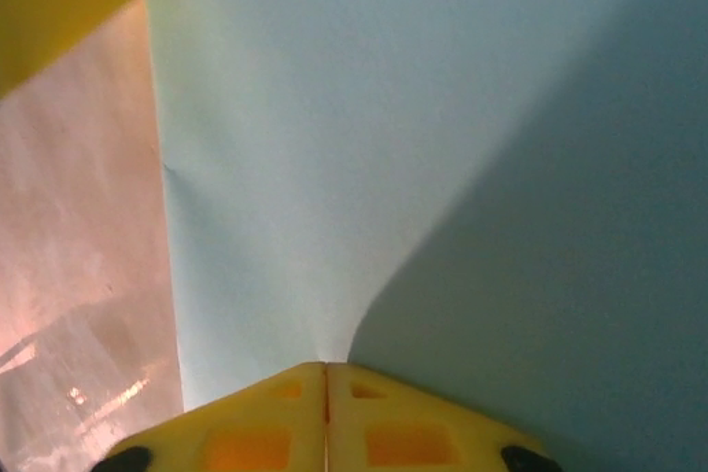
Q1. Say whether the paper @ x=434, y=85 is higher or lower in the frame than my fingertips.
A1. higher

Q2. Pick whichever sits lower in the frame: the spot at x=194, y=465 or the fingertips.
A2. the spot at x=194, y=465

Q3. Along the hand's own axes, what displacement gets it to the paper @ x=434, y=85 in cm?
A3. right: 1.3 centimetres, up: 5.5 centimetres, back: 0.3 centimetres

